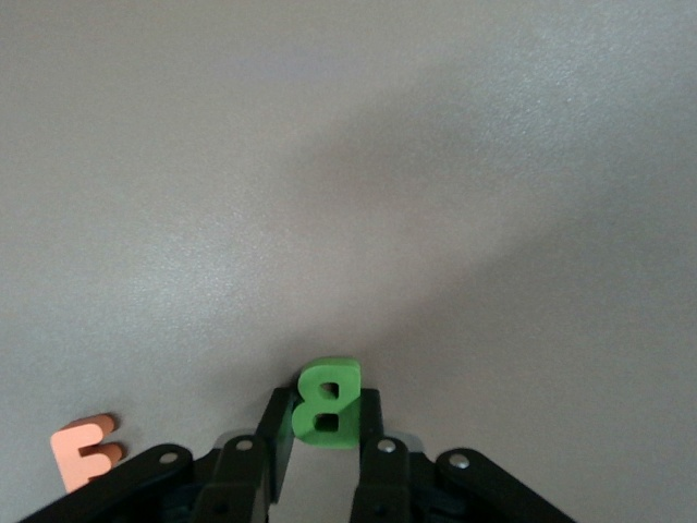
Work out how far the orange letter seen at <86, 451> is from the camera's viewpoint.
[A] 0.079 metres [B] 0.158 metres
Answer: B
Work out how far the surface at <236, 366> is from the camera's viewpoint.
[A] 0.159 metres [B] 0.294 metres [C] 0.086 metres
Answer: A
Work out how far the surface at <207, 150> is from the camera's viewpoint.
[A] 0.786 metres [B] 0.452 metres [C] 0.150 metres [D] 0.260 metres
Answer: C
